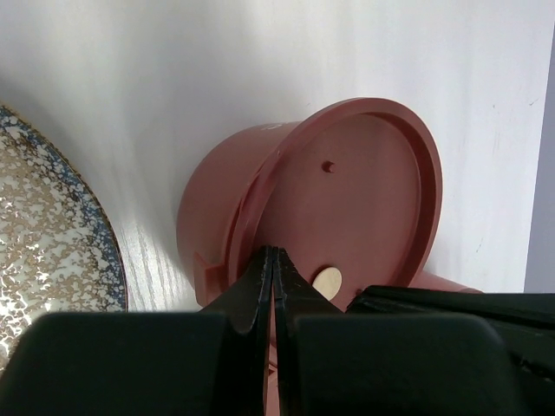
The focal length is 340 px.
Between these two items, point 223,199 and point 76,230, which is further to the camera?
point 76,230

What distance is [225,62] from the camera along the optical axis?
0.22m

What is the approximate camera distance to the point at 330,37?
268mm

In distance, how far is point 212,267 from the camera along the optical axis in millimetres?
136

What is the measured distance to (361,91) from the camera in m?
0.30

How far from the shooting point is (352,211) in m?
0.18

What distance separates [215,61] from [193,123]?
43 millimetres

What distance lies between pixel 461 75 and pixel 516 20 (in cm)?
13.5

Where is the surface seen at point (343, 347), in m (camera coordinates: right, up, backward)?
(0.006, -0.013, -0.032)

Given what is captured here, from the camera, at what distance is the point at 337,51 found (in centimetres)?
27.4

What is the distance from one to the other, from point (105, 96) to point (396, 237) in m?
0.19

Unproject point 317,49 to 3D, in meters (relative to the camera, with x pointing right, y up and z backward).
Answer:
(0.030, 0.126, -0.263)

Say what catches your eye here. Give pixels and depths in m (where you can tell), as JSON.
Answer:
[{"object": "tier wall", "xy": [217, 199]}, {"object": "flat red lid", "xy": [364, 199], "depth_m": 0.181}]

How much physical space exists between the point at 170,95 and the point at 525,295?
0.668 ft

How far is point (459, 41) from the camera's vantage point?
0.36 m

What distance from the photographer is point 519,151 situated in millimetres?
491

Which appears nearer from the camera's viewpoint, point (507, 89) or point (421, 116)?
point (421, 116)

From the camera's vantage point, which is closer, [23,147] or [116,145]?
[23,147]
